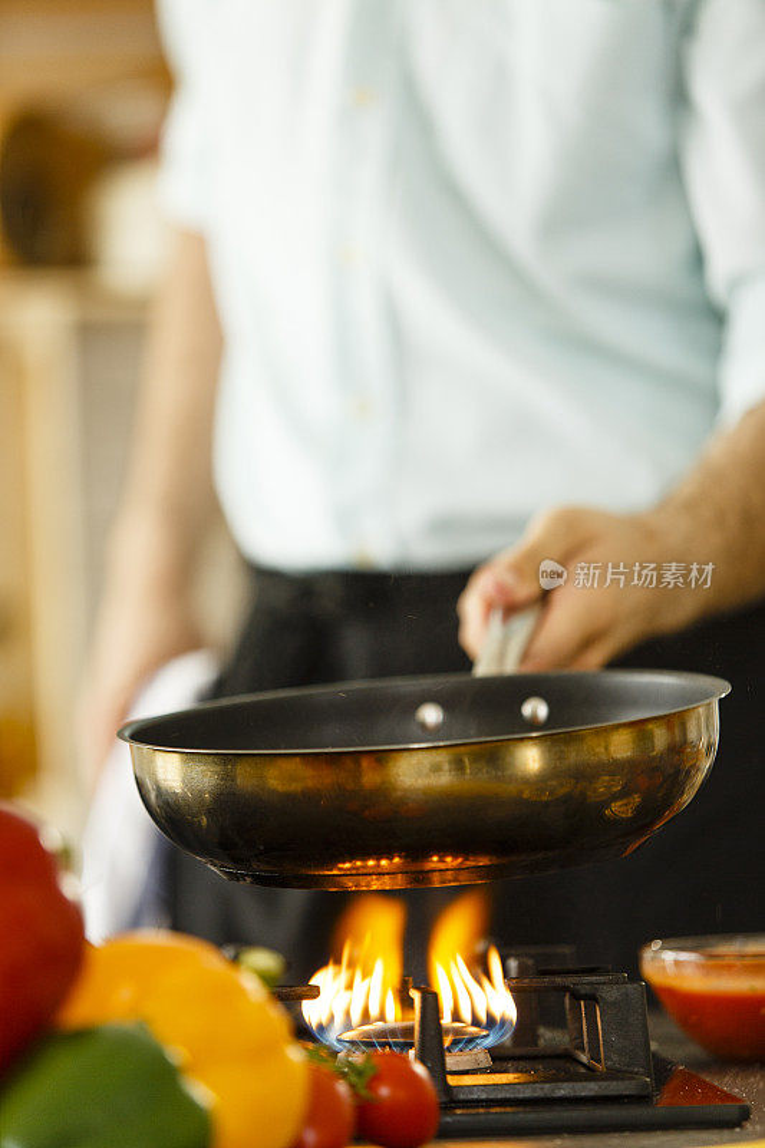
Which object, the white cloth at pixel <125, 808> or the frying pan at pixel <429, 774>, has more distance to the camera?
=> the white cloth
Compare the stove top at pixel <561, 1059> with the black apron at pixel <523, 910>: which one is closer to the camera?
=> the stove top
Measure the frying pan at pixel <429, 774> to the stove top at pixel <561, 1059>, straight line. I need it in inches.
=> 7.0 in
